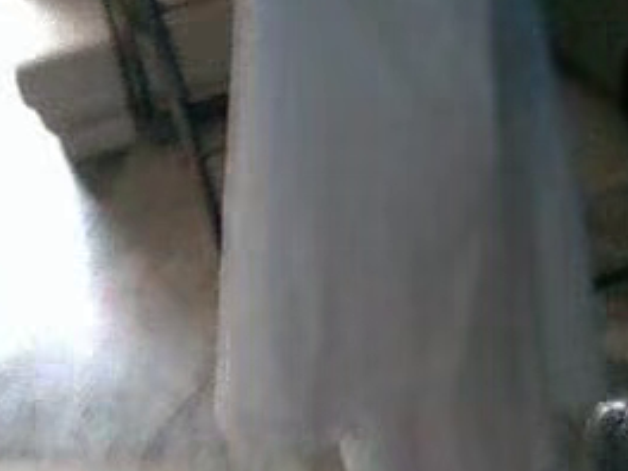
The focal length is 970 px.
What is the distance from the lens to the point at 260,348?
0.418 meters

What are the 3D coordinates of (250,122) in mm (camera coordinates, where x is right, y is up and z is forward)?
(-27, 45, 403)

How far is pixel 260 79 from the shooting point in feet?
1.336

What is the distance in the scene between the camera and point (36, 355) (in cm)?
125.2

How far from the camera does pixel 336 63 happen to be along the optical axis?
44.9 centimetres

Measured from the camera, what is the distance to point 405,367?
1.632 feet

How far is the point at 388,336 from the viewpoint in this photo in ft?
1.594

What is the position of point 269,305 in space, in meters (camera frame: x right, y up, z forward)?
(-0.020, -0.031, 0.420)

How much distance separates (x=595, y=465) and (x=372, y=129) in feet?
1.229

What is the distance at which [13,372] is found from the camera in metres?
1.231

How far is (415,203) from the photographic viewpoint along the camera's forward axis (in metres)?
0.493

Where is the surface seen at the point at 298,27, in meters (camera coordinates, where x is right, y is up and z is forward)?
(-0.008, 0.088, 0.429)

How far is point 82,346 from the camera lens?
1252mm
